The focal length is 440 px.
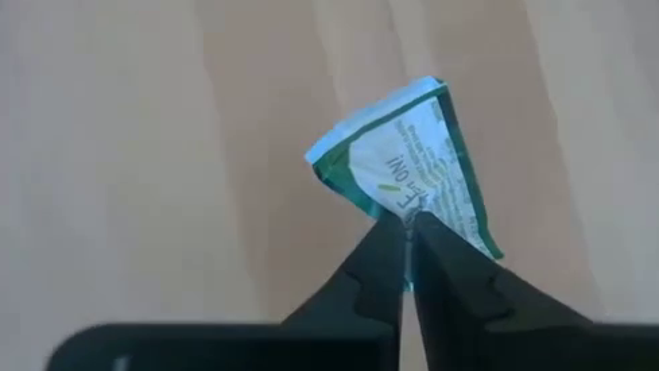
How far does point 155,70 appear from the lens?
17.2 centimetres

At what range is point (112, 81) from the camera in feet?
0.56

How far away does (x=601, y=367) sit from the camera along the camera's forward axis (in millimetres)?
35

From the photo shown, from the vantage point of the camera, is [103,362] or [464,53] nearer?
[103,362]

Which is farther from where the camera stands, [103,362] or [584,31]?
[584,31]

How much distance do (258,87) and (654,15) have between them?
0.580ft

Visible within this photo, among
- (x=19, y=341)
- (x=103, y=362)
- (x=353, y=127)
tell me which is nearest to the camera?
(x=103, y=362)

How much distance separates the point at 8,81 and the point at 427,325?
175 millimetres

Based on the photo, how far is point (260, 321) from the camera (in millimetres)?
171

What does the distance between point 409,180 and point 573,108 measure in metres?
0.11

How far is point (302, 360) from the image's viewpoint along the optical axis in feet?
0.12

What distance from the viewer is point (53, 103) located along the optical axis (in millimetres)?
170

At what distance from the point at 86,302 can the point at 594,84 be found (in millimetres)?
221

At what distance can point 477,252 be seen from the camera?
0.08 metres

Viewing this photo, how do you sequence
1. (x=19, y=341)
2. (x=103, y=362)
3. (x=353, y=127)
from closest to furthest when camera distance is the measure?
(x=103, y=362)
(x=353, y=127)
(x=19, y=341)

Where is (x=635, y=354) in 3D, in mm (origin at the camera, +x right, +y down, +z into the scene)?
(24, 13, 34)

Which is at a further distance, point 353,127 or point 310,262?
point 310,262

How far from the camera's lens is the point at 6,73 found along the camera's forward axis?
6.66 inches

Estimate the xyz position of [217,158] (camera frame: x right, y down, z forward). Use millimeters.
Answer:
(-43, -11, 172)

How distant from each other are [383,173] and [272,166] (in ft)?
0.23

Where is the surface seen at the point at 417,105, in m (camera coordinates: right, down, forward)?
(0.024, -0.021, 0.117)

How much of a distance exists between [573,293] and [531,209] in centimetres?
3.8

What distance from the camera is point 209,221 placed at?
0.17m
